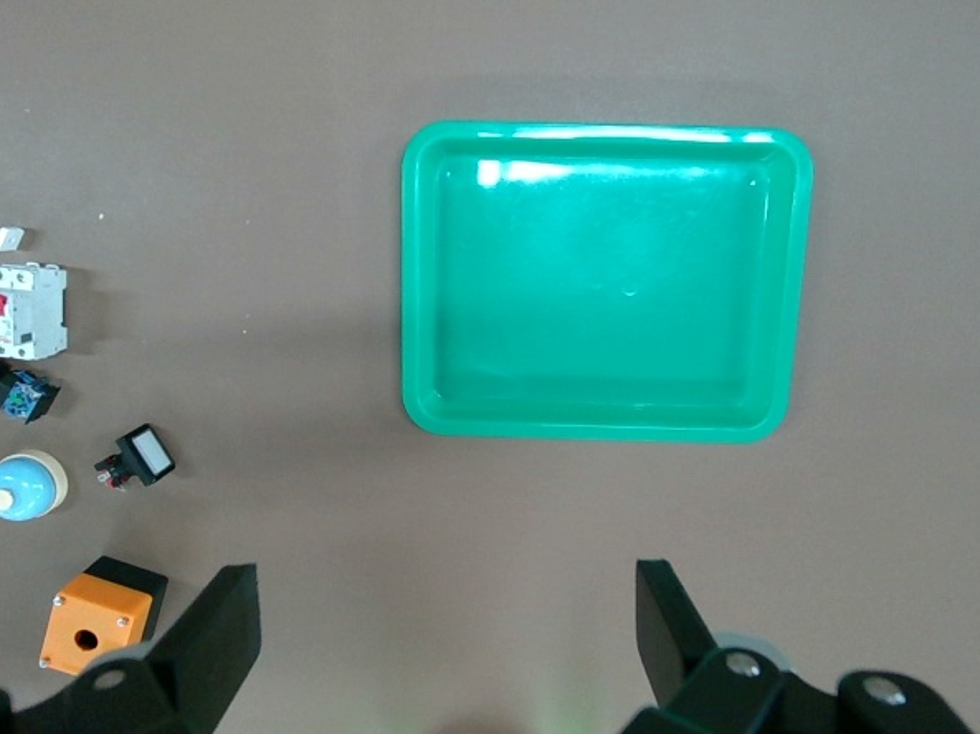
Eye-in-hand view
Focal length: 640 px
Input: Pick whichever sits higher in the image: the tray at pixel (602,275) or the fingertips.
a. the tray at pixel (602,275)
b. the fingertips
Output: a. the tray at pixel (602,275)
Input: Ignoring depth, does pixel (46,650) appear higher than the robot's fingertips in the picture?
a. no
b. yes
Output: a. no
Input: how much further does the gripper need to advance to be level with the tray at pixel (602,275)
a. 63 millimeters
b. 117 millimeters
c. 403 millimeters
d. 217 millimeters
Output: c. 403 millimeters
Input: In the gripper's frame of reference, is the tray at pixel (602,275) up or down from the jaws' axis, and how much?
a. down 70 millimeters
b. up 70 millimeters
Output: b. up 70 millimeters
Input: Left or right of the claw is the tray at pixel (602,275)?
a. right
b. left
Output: a. right
